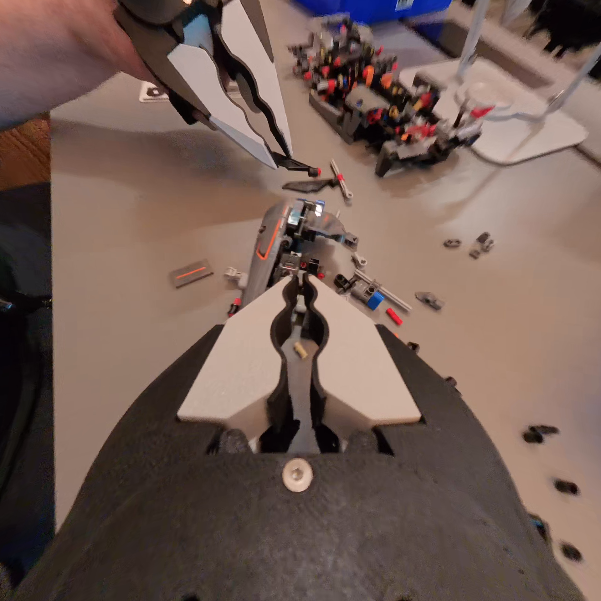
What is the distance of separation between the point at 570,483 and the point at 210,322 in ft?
0.838

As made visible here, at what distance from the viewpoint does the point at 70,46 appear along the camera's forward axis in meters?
0.219

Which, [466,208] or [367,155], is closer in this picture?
[466,208]

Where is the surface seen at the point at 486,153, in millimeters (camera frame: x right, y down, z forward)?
(222, -174, 300)

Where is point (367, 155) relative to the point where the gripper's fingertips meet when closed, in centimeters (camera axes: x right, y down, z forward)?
(7.8, -15.6, 14.4)

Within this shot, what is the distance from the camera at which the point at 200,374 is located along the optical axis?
75 mm

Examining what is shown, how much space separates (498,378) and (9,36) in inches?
18.81

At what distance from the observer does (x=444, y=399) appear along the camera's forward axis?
6.8 cm

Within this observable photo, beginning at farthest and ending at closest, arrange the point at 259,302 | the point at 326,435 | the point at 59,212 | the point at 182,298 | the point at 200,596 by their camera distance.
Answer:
the point at 59,212 → the point at 182,298 → the point at 326,435 → the point at 259,302 → the point at 200,596

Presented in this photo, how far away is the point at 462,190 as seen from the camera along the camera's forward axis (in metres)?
0.276

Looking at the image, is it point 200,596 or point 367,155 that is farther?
point 367,155

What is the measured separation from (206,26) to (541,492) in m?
0.396

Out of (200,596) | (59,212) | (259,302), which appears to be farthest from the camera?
(59,212)

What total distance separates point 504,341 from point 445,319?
4.6 cm

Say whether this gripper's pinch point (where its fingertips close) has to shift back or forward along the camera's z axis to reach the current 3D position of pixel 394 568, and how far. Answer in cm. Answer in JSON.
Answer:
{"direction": "back", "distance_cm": 11.4}

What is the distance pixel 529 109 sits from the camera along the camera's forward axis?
34.3cm

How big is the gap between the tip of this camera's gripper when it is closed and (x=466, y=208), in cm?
22.2

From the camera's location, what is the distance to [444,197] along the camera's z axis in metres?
0.270

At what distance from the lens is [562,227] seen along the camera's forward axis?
0.257 metres

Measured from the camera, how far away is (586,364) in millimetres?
194

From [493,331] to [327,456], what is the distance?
21.3 centimetres

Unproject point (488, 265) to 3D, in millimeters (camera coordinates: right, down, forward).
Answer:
(173, -32, 233)

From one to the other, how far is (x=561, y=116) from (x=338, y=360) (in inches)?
19.94

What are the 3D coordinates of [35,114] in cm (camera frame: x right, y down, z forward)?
(-28.2, -19.8, 26.9)

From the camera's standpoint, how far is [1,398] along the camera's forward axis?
0.678 feet

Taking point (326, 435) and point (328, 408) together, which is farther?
point (326, 435)

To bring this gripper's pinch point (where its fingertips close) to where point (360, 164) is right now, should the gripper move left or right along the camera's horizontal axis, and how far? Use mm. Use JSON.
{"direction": "right", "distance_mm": 68}
